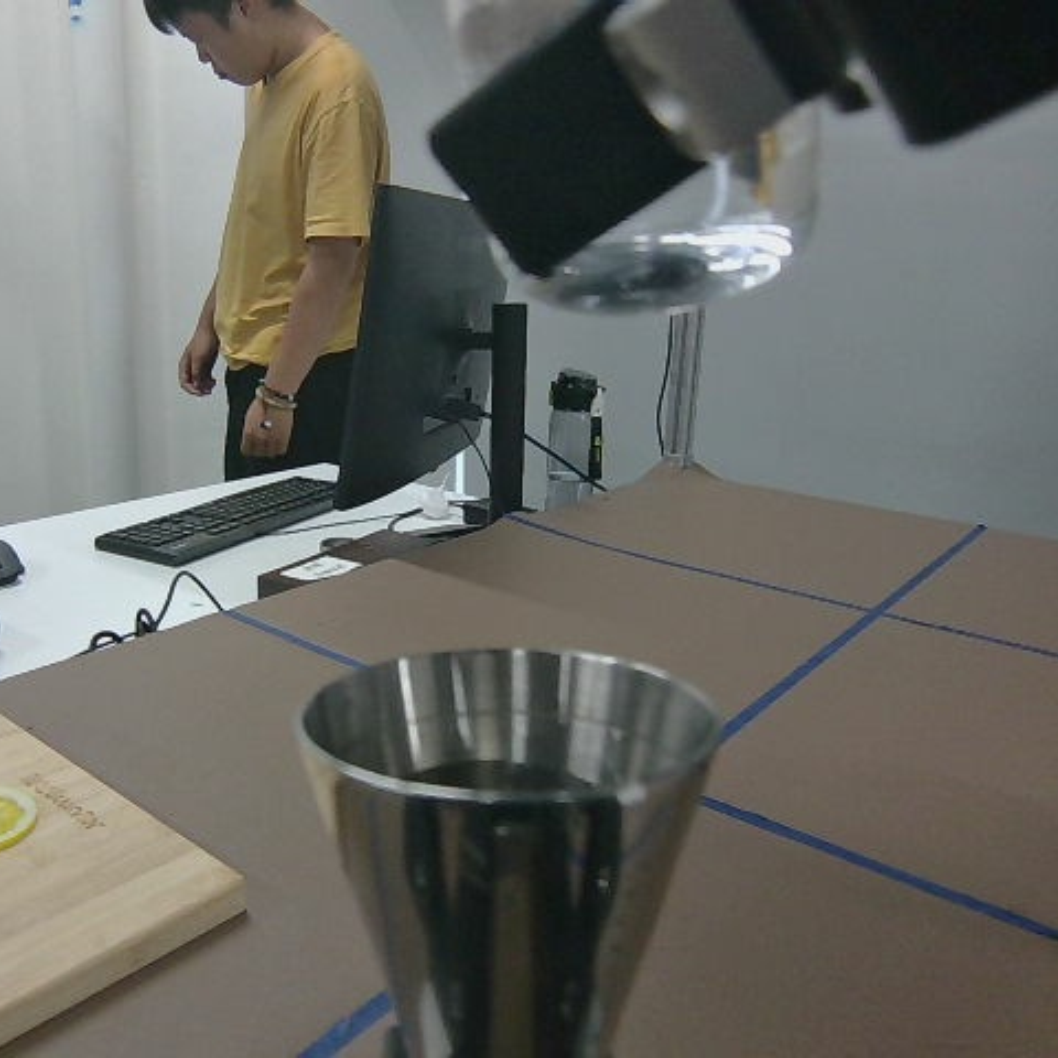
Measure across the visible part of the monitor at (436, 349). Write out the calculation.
Real size ≈ 32.2 cm
Opposite edges: (429, 471), (445, 196)
Size in pixels = sqrt((445 - 429)^2 + (471 - 196)^2) = 275 px
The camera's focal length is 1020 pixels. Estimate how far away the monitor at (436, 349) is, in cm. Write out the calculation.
Distance from the camera = focal length * real size / size in pixels = 1020 * 32.2 / 275 = 119.4 cm
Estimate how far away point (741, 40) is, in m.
0.120
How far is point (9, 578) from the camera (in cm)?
120.1
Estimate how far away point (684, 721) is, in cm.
19.7
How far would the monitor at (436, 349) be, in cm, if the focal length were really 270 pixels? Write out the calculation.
Distance from the camera = focal length * real size / size in pixels = 270 * 32.2 / 275 = 31.6 cm
